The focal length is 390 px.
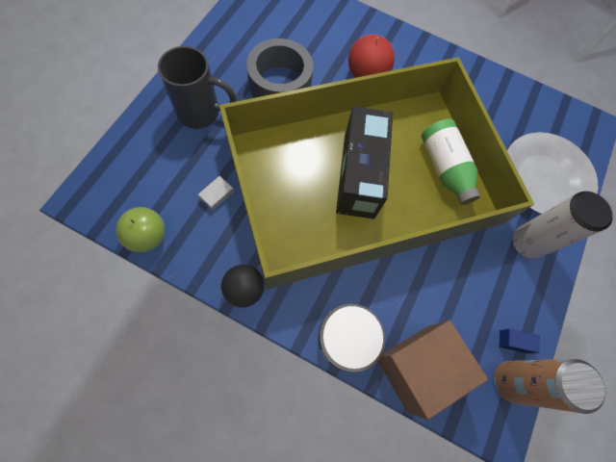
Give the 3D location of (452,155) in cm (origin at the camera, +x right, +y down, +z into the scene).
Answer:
(21.4, -11.2, 57.5)

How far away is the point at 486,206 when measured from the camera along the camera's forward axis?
608mm

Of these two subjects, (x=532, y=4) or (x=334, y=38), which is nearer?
(x=334, y=38)

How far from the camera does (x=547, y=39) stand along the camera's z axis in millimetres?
1665

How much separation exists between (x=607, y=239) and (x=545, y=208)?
103.3 centimetres

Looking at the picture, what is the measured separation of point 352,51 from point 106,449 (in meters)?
1.165

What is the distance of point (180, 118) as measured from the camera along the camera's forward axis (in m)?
0.611

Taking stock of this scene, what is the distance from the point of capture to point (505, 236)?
597mm

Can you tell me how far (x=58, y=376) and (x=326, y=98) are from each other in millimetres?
1093

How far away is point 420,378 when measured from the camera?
1.463 feet

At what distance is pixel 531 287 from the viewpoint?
572 mm

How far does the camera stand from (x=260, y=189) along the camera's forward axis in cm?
59.3

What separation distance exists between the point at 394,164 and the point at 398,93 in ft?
0.407

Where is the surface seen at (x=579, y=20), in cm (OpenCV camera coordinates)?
(120.0, -92.8, 171.6)

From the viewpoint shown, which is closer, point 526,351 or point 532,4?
point 526,351

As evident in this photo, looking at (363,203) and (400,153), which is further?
(400,153)

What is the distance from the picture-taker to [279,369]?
1.156m
